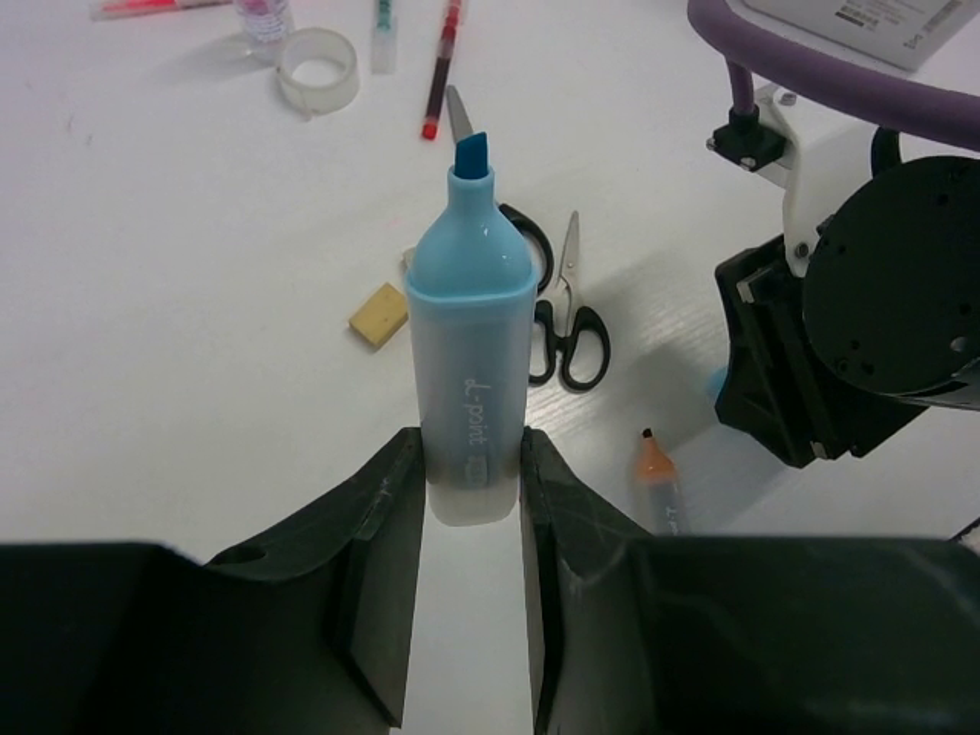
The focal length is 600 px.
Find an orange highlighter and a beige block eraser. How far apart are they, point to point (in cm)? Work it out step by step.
Orange highlighter: pixel (662, 513), depth ~ 32.0 cm
Beige block eraser: pixel (383, 314), depth ~ 33.4 cm
Difference across the image ~ 18.6 cm
Depth difference = 33.4 - 32.0 = 1.4 cm
Distance = sqrt(difference across the image**2 + depth difference**2) = sqrt(18.6**2 + 1.4**2) = 18.7 cm
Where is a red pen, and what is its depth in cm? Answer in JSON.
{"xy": [447, 42], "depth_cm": 39.3}
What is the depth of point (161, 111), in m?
0.367
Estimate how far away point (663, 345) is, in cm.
35.8
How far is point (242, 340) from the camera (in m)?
0.334
